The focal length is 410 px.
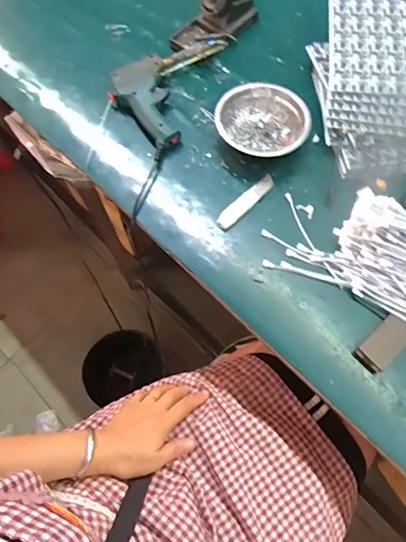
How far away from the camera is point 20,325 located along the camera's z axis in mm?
1202

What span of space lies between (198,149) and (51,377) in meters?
0.885

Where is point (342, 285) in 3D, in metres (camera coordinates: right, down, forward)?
(0.171, 0.018, 0.503)

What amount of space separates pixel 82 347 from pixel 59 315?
4.54 inches

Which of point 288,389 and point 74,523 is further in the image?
point 288,389

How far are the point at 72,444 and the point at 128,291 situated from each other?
2.491ft

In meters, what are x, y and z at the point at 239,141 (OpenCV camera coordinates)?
(0.052, -0.182, 0.578)

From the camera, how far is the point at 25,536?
0.262 m

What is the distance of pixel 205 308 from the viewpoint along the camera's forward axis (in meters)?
1.378

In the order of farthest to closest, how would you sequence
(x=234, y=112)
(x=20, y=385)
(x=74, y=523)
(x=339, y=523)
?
1. (x=20, y=385)
2. (x=234, y=112)
3. (x=339, y=523)
4. (x=74, y=523)

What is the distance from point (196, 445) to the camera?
53.3 cm

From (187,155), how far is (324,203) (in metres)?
0.203

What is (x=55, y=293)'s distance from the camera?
1.218 metres

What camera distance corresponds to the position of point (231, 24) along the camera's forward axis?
2.173 ft

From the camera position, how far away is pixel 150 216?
556mm

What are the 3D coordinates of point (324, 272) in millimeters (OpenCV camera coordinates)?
(152, 2, 512)

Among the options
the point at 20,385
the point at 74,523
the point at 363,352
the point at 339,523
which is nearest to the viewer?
the point at 74,523

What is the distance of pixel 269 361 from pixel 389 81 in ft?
1.394

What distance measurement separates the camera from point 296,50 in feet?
2.257

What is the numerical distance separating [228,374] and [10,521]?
36.9 centimetres

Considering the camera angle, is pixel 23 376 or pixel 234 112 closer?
pixel 234 112

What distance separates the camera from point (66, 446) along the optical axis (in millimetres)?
490

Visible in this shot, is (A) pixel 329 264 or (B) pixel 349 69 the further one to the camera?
(B) pixel 349 69
